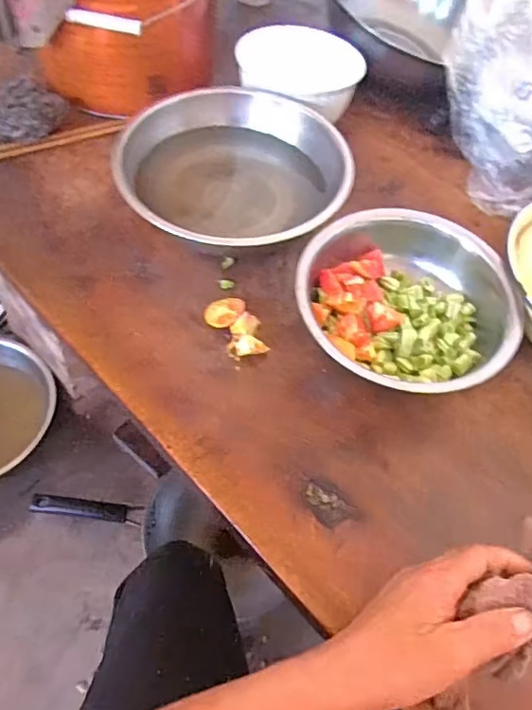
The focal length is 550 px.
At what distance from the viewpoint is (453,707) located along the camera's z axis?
37.6 cm

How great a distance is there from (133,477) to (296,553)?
0.691 metres

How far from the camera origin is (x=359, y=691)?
0.301m

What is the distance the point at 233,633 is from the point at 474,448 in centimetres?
32.4

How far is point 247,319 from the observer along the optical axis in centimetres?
53.1

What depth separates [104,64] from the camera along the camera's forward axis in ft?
2.056

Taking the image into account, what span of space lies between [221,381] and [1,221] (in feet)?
0.977

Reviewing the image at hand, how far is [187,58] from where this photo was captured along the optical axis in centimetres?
67.4

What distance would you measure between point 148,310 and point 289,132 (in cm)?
24.9

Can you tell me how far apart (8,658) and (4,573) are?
0.131 metres

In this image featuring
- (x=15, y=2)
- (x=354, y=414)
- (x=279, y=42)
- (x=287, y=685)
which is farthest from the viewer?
(x=279, y=42)

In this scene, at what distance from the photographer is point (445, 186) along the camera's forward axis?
2.273ft

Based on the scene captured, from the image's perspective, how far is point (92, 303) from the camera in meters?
0.542

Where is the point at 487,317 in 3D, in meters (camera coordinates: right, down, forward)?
(0.215, -0.036, 0.537)

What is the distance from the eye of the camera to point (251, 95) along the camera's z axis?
583 millimetres

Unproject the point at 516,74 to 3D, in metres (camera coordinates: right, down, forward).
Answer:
(0.294, -0.330, 0.651)

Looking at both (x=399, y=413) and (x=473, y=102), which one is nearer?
(x=399, y=413)

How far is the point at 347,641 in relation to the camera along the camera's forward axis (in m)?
0.314

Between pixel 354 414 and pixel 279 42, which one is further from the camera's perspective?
pixel 279 42

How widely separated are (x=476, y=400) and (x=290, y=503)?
201 mm

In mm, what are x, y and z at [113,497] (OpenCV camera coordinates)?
(-287, 268, 1042)

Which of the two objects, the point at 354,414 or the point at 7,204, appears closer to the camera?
the point at 354,414

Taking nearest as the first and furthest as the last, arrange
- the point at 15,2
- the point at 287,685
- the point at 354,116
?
1. the point at 287,685
2. the point at 15,2
3. the point at 354,116
